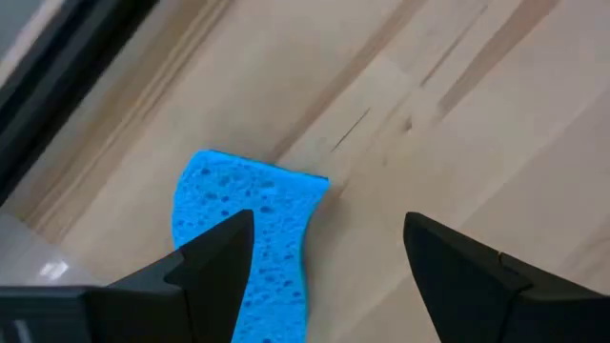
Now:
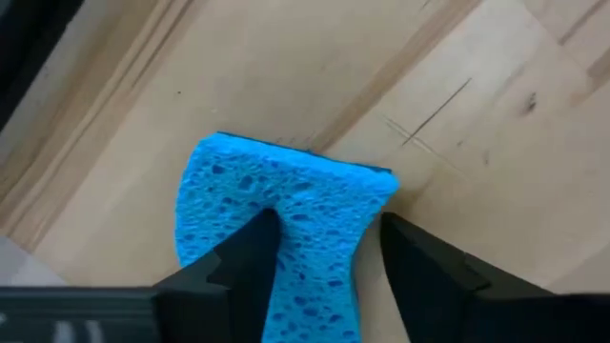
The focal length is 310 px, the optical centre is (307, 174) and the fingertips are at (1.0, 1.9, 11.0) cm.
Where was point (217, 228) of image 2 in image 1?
[199, 216]
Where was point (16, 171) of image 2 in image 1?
[51, 181]
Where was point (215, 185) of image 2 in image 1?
[202, 183]
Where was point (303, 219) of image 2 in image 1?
[268, 210]
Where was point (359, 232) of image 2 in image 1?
[306, 218]
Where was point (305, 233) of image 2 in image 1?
[270, 222]
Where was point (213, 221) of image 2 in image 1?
[197, 211]
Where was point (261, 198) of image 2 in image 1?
[235, 193]
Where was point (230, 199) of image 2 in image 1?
[211, 194]
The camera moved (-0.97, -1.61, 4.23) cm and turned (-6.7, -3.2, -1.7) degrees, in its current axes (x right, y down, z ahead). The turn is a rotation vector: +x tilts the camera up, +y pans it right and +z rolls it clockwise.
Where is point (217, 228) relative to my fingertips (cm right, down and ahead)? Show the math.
Match in image 1: (199, 216)
Lens distortion: small
With the camera's turn undone = (199, 216) rotated by (6.7, 3.2, 1.7) degrees = (218, 176)
Shift in y = 176 - 228 = -52 px
Pixels from centre = 176 - 174 = 2 px
Depth = (focal length × move down - pixels from centre × move ahead) / shift = (310 × (-1.61) - 2 × 4.23) / (-52) = (-499.1 - 8.46) / (-52) = -507.56 / (-52) = 9.8 cm
Right of the camera = (x - centre x) × depth / focal length = (217 - 307) × 9.8 / 310 = -2.8 cm
Down from the camera = (y - centre y) × depth / focal length = (228 - 174) × 9.8 / 310 = 1.7 cm
Offset = (right, down, depth) - fingertips = (-2.8, 1.7, 9.8) - (1.0, 1.9, 11.0) = (-3.8, -0.2, -1.2) cm
Is that point where the fingertips would close? maybe
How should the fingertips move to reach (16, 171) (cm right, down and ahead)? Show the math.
Match in image 1: (51, 181)
Lens distortion: small
With the camera's turn undone = (51, 181) rotated by (6.7, 3.2, 1.7) degrees = (78, 138)
Shift in x = 78 - 16 = 62 px
Pixels from centre = 78 - 307 = -229 px
Depth = (focal length × move right - pixels from centre × move ahead) / shift = (310 × (-0.97) - (-229) × 4.23) / 62 = (-300.7 - (-968.67)) / 62 = 667.97 / 62 = 10.8 cm
Right of the camera ≈ -10.3 cm
Down from the camera ≈ -0.1 cm
Offset = (right, down, depth) - fingertips = (-10.3, -0.1, 10.8) - (1.0, 1.9, 11.0) = (-11.3, -2.0, -0.2) cm
Is that point where the fingertips would close? no
